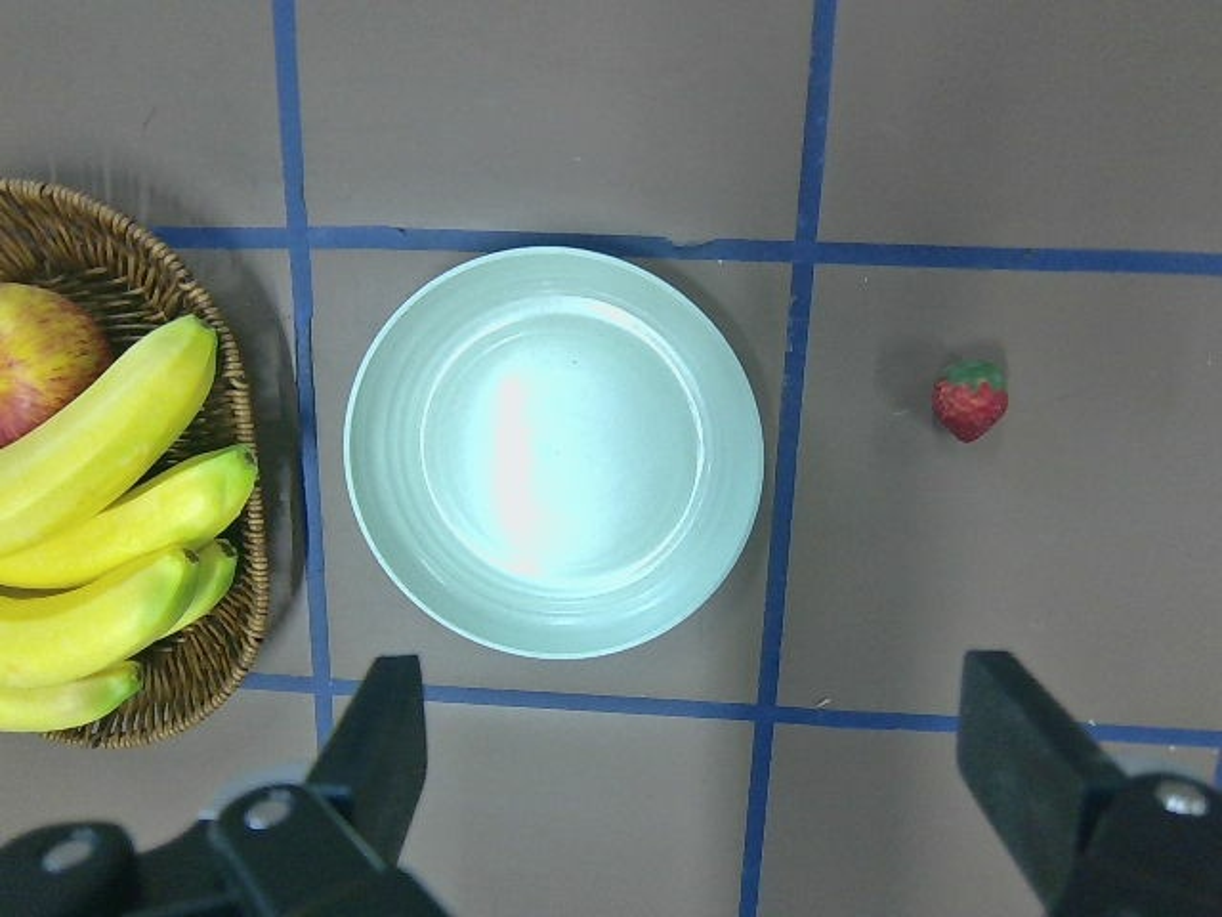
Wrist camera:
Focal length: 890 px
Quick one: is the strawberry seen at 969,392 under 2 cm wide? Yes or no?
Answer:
No.
